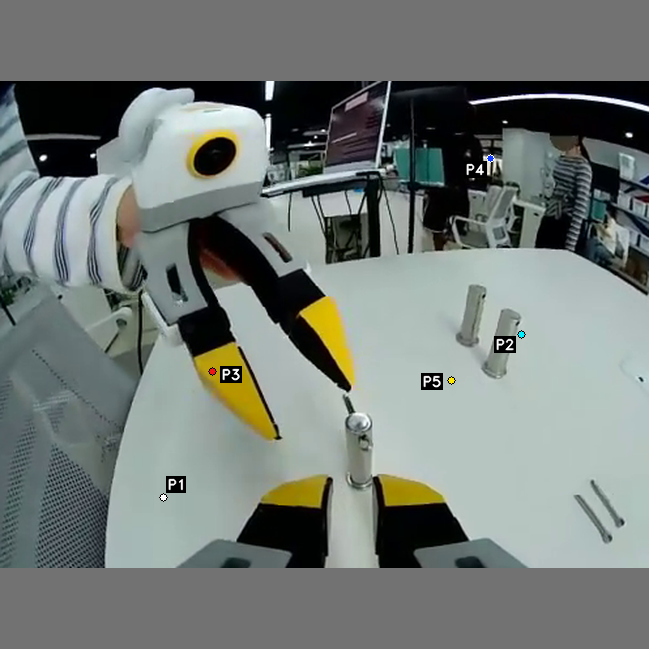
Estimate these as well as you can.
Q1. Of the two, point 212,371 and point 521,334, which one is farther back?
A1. Comparing point 212,371 with point 521,334, the object at greater depth is point 521,334.

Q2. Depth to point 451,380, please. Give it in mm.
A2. The estimated depth of point 451,380 from the camera is 230mm.

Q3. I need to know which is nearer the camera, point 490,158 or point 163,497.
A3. In the depth comparison of point 490,158 and point 163,497, the closer one is point 163,497.

